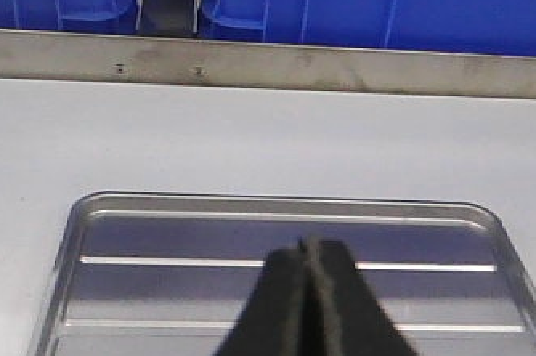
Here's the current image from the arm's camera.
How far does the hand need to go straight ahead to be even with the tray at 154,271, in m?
Estimated 0.238 m.
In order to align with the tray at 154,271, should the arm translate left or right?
Hmm, left.
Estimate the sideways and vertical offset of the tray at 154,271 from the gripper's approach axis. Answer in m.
The gripper should go 0.074 m left and 0.152 m down.
